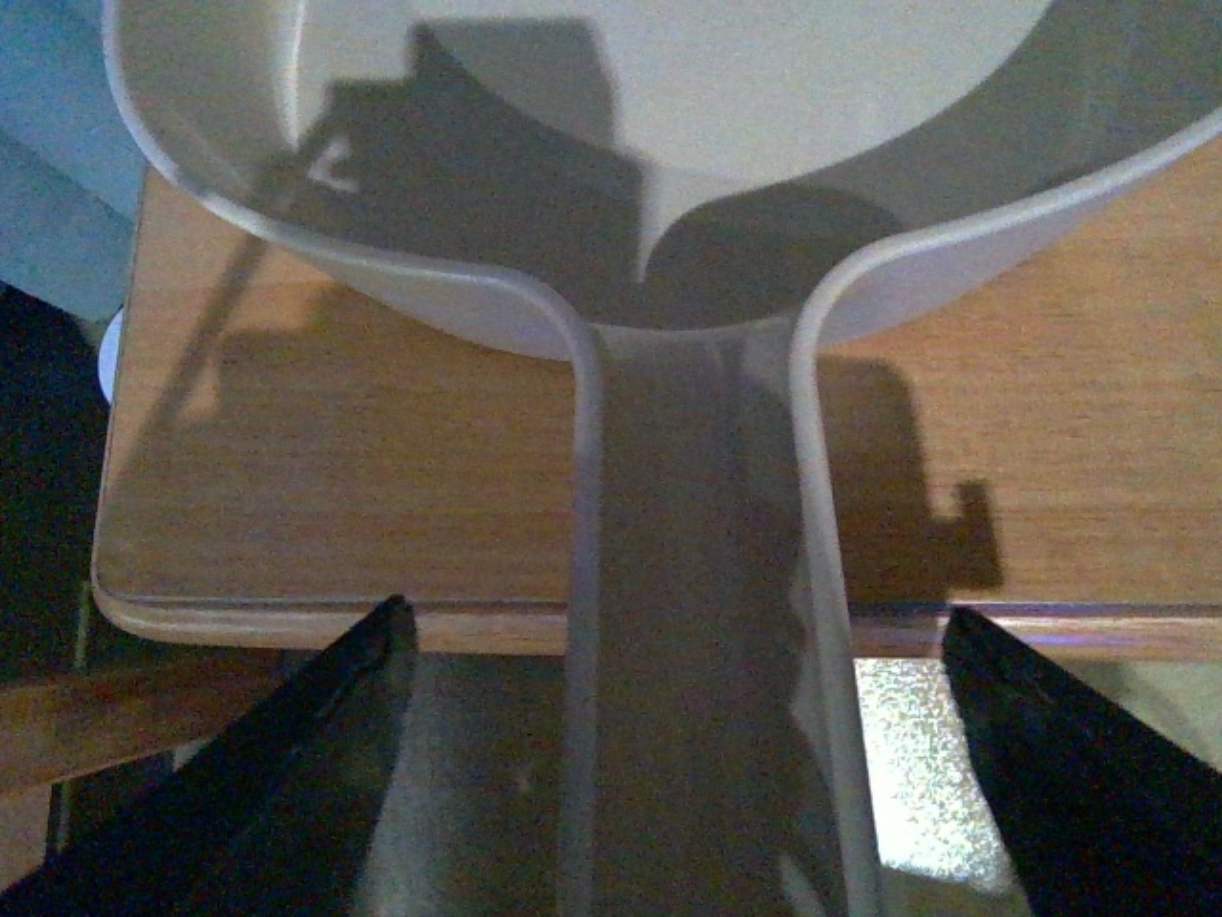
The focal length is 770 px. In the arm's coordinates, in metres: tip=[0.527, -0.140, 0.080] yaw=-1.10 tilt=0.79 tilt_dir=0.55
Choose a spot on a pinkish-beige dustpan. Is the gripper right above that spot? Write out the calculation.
Pinkish-beige dustpan: pixel (764, 113)
Spot straight below the gripper: (670, 646)
Error right in the image ≈ 0.021 m
Error up in the image ≈ 0.119 m
Image right, in the arm's axes = (cos(yaw), sin(yaw)) = (cos(-1.10), sin(-1.10)) = (0.454, -0.891)
Image up, in the arm's axes = (-sin(yaw), cos(yaw)) = (0.891, 0.454)
Move = error right × image right + error up × image up = 0.021 × (0.454, -0.891) + 0.119 × (0.891, 0.454) = (0.116, 0.035) m
Goal = tip + move = (0.527, -0.140) + (0.116, 0.035) = (0.643, -0.105) m
Length of the move = √(0.116² + 0.035²) = 0.121 m
Lined up (within 0.02 m)? 0.121 ≥ 0.02, so no
